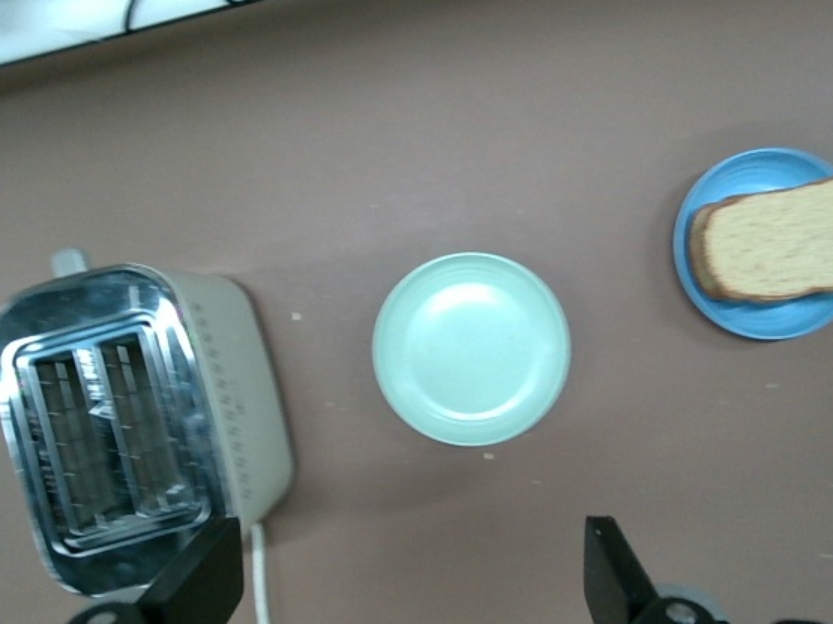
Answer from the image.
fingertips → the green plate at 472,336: 45 cm
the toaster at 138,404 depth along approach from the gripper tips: 30 cm
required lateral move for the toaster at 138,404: left
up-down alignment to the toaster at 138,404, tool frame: down 4 cm
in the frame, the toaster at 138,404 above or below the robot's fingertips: above
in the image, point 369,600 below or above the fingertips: below
